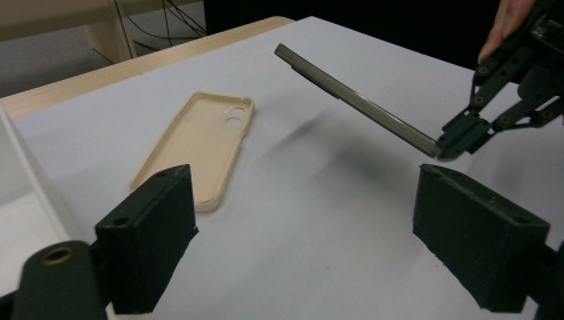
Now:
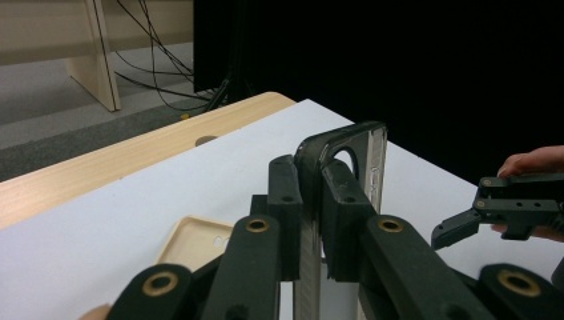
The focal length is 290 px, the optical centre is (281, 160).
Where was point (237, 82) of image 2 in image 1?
hidden
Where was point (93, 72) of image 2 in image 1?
[112, 39]
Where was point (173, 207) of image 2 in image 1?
[186, 91]
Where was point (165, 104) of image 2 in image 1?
hidden
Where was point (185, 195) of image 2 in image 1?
[196, 83]
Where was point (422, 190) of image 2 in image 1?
[421, 76]
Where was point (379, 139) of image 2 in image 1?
moved
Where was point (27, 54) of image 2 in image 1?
[51, 22]
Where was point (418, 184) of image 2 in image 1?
[417, 73]
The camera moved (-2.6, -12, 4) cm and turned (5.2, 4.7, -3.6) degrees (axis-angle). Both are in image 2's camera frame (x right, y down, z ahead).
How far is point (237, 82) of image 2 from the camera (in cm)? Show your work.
In image 1: hidden, so can't triangulate
Estimated depth ≈ 147.4 cm
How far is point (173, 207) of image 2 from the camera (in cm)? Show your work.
In image 1: (186, 91)
Lens distortion: small
Without the rotation = (186, 91) rotated by (-5.2, -4.7, 3.6) degrees = (165, 110)
Disparity in y = 110 - 207 = -97 px
Pixels from centre = 110 - 160 = -50 px
Depth = (focal length · move down - pixels from centre · move ahead) / disparity = (290 · (-12) - (-50) · 4) / (-97) = (-3480 - (-200)) / (-97) = -3280 / (-97) = 33.8 cm
